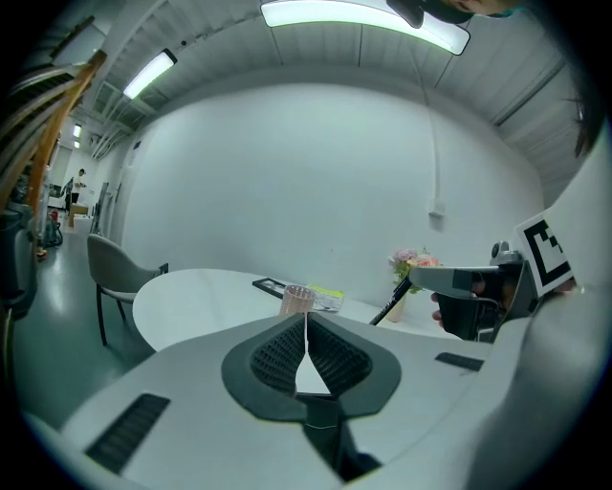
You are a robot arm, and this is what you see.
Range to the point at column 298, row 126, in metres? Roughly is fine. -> roughly 0.82 m
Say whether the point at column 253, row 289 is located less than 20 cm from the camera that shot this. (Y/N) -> N
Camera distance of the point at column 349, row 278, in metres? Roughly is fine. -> roughly 0.73 m
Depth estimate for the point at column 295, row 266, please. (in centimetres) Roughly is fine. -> roughly 77 cm
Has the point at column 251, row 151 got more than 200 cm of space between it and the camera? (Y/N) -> N
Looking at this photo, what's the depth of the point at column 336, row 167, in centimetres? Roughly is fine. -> roughly 76 cm
